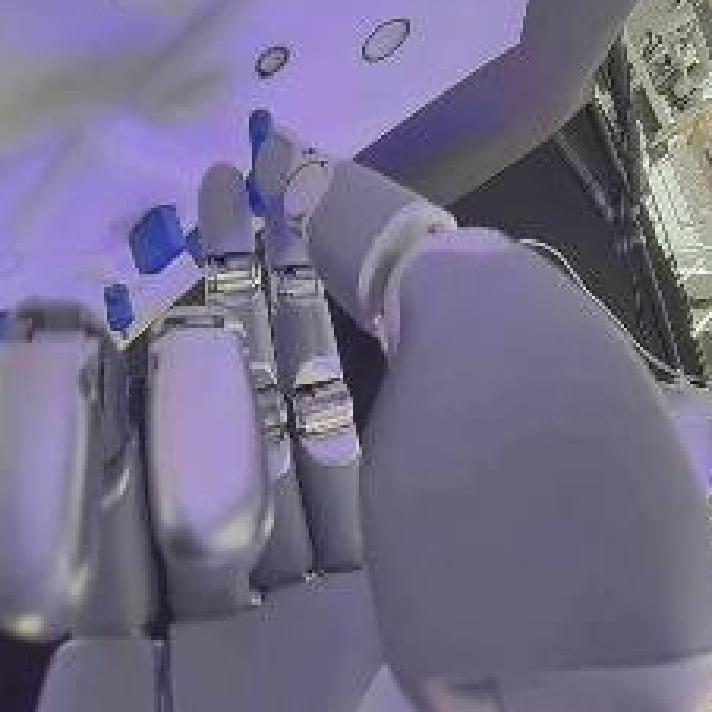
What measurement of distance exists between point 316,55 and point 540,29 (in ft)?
0.59

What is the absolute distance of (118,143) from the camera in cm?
12.5

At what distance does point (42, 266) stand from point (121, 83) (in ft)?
0.27

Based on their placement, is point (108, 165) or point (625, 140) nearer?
point (108, 165)

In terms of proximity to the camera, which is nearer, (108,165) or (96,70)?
(96,70)

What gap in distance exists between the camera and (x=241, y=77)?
13.5 centimetres

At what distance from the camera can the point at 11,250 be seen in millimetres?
128

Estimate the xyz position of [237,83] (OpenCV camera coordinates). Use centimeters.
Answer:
(-4.3, -7.7, 13.7)

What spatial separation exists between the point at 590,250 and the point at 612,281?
57 mm

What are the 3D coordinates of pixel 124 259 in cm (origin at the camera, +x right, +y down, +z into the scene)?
(-11.4, -3.6, 19.1)

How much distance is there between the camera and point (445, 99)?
26.1 cm

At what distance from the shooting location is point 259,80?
141 millimetres

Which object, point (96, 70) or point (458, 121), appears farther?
point (458, 121)

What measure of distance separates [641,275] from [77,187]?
2.497 feet

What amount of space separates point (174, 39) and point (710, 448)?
0.55 m

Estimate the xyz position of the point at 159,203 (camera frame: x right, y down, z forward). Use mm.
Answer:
(-87, -52, 171)

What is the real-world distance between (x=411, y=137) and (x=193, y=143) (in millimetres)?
181

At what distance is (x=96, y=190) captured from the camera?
137 millimetres

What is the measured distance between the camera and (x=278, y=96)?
15.7cm

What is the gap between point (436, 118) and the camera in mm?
283

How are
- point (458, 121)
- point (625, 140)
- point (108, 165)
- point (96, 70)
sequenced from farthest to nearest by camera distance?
point (625, 140) → point (458, 121) → point (108, 165) → point (96, 70)

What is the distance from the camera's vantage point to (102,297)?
205mm

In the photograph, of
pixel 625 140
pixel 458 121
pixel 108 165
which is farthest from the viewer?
pixel 625 140
